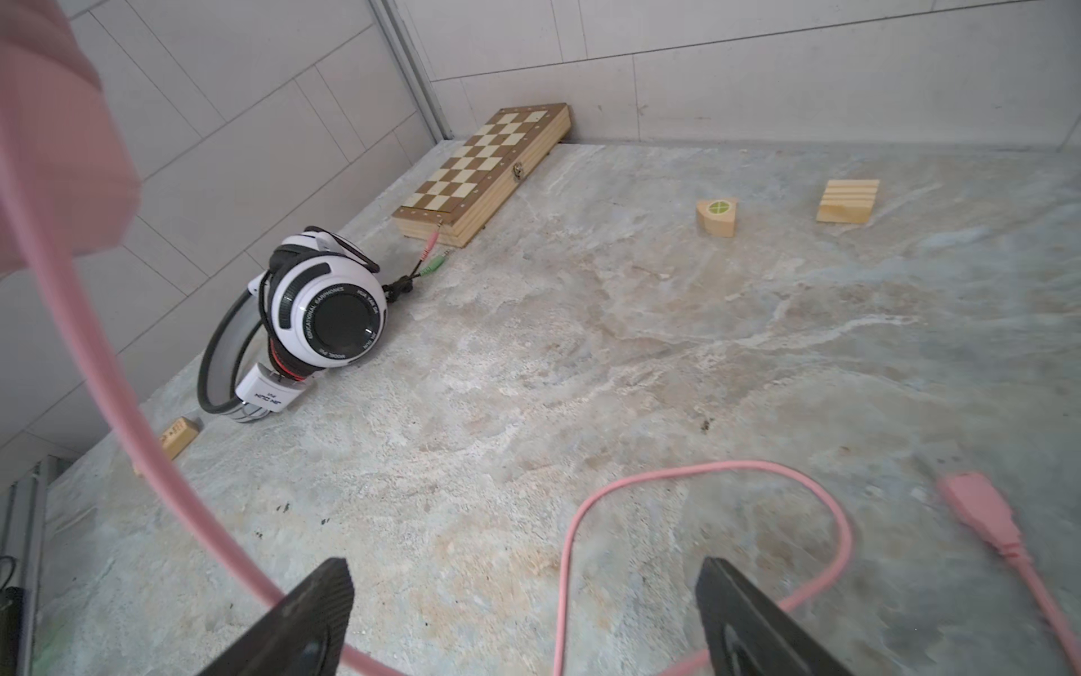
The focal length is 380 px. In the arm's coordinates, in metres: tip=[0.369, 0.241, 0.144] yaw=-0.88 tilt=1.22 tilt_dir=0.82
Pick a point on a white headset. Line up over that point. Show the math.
White headset: pixel (327, 316)
Spot straight below the gripper: (604, 653)
Gap right in the image ≈ -0.193 m
Gap up in the image ≈ 0.225 m
Image right, in the arm's axes = (cos(yaw), sin(yaw)) = (cos(-0.88), sin(-0.88)) = (0.637, -0.771)
Image up, in the arm's axes = (-sin(yaw), cos(yaw)) = (0.771, 0.637)
Move = gap right × image right + gap up × image up = -0.193 × (0.637, -0.771) + 0.225 × (0.771, 0.637) = (0.051, 0.292) m
New position = tip + move = (0.369, 0.241) + (0.051, 0.292) = (0.420, 0.533) m
Distance to move = √(0.051² + 0.292²) = 0.296 m
Lined up before the move (within 0.02 m)? 0.296 ≥ 0.02, so no
